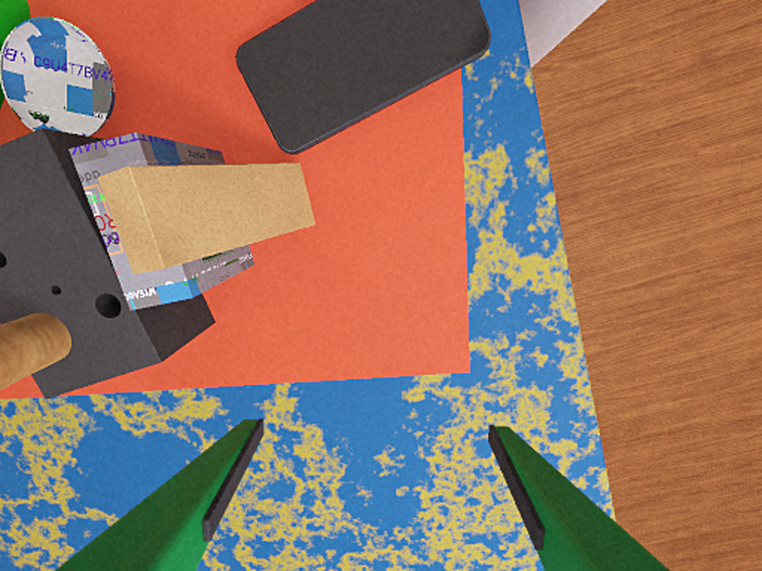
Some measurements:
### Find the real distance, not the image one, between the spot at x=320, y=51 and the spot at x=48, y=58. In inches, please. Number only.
6.8

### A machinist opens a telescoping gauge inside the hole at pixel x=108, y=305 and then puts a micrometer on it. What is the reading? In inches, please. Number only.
0.6

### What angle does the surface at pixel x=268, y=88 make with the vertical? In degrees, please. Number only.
90

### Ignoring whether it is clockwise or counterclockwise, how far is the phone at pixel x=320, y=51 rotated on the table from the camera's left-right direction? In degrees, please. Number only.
26

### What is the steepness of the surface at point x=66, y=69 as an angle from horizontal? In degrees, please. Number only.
0

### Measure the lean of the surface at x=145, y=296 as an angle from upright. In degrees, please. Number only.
90

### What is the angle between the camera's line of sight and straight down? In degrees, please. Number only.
14

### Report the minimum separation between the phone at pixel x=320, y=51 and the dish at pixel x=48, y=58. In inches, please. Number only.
2.9

